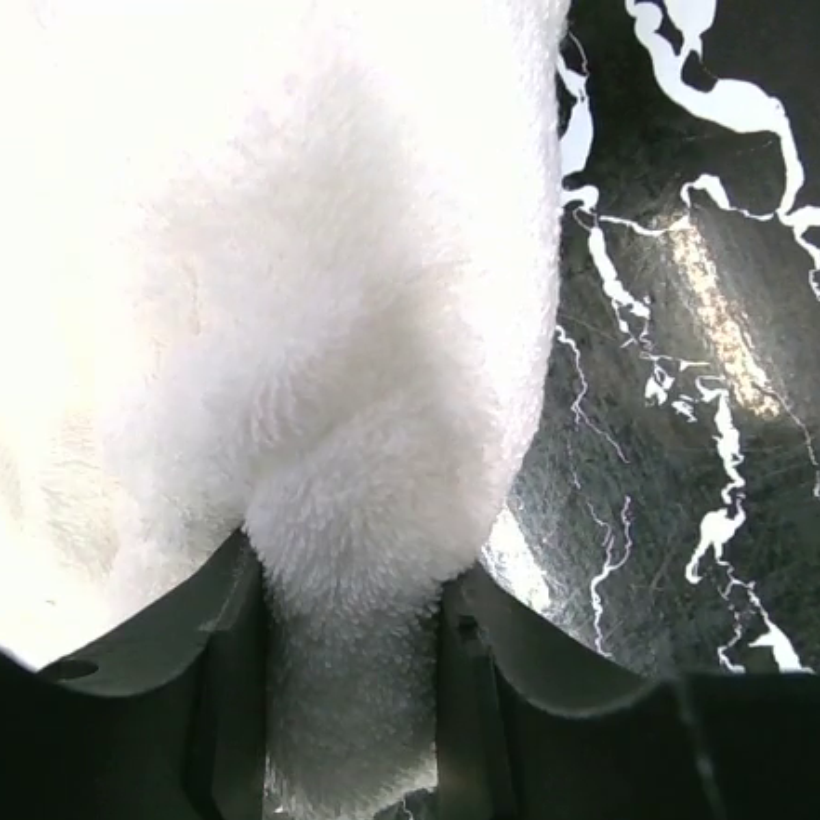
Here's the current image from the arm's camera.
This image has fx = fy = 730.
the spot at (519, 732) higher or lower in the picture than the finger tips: lower
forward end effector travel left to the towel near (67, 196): 59 millimetres
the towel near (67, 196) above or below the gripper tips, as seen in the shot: above
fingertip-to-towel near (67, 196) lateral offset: 62 millimetres left
